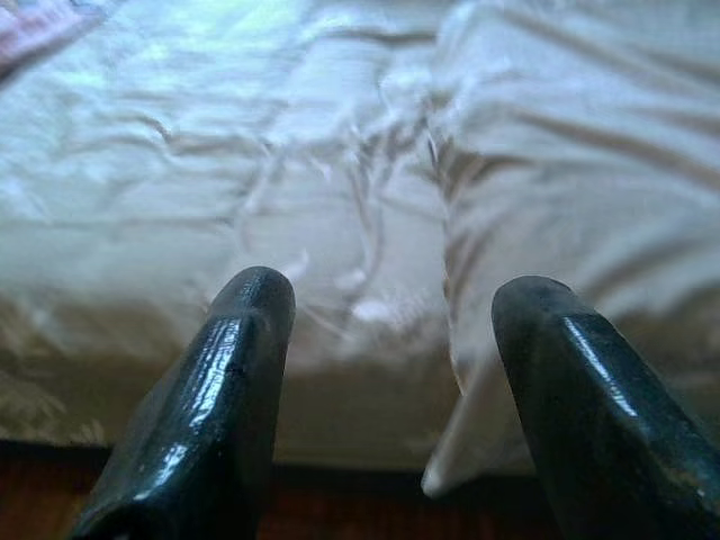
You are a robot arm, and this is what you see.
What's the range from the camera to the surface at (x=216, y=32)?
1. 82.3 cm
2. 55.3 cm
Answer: 1
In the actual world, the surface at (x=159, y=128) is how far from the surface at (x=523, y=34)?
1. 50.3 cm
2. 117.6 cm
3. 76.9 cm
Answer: 1
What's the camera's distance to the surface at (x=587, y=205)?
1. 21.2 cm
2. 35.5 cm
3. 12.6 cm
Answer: 2
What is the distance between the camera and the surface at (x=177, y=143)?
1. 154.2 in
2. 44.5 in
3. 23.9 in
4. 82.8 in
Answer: 3
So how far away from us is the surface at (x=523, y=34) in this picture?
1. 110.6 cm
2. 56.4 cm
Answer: 2
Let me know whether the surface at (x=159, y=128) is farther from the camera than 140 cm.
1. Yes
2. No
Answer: 2
